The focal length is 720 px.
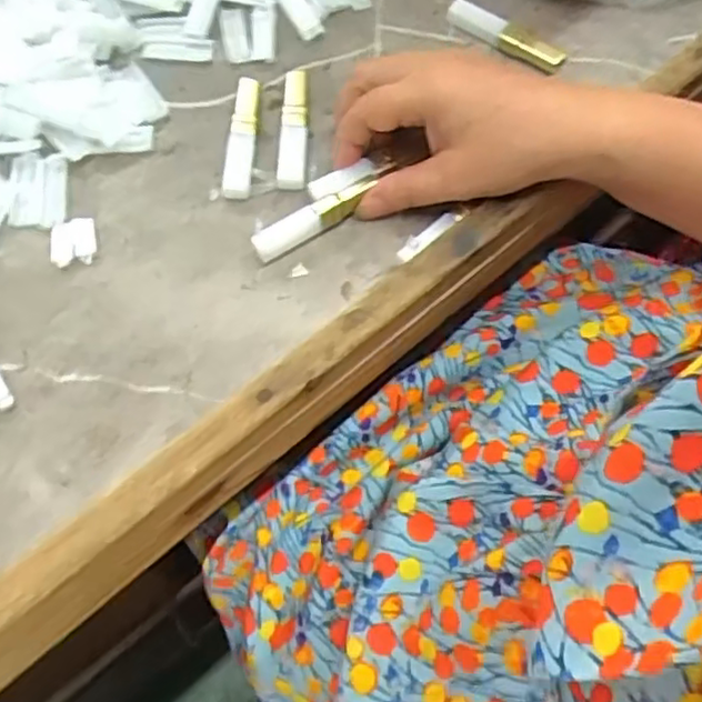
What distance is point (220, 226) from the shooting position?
0.386m

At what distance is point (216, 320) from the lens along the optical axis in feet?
1.180

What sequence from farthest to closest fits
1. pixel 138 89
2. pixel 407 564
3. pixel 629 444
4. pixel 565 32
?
1. pixel 565 32
2. pixel 138 89
3. pixel 407 564
4. pixel 629 444

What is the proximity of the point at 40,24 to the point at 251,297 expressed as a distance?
198mm

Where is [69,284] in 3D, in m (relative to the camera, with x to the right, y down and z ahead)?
(-0.143, -0.034, 0.365)

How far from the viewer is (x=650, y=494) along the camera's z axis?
244mm

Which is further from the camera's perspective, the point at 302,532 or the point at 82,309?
the point at 302,532

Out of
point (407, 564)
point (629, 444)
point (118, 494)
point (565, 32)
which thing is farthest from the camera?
point (565, 32)

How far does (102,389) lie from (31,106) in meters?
0.164

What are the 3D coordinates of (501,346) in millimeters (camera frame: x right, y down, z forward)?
(87, -3, 423)

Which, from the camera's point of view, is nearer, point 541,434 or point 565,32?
point 541,434

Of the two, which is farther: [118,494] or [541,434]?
[541,434]

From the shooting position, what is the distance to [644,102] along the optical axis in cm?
35.0

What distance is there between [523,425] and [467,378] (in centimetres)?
5.5

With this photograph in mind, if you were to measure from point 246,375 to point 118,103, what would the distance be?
0.571 feet

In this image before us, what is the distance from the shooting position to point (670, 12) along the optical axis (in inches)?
17.79

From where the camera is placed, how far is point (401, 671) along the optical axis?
1.133ft

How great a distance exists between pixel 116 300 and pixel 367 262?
0.428 ft

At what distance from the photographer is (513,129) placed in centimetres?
33.8

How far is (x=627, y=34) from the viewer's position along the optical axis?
1.463ft

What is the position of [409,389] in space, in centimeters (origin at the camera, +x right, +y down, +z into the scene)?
(3.3, 2.2, 41.5)

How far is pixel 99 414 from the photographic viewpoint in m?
0.339

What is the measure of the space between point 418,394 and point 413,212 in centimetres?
10.4
